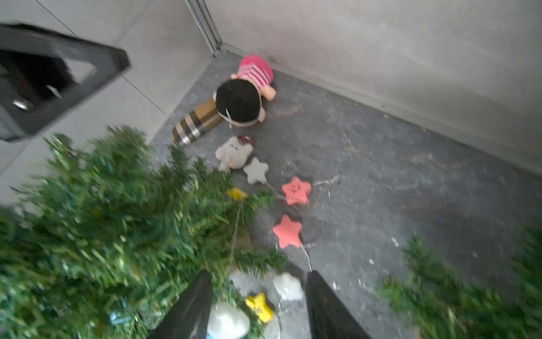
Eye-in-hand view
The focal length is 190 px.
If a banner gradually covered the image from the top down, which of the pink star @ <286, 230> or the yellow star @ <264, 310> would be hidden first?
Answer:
The pink star
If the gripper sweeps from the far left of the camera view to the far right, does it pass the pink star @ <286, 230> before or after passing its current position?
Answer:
After
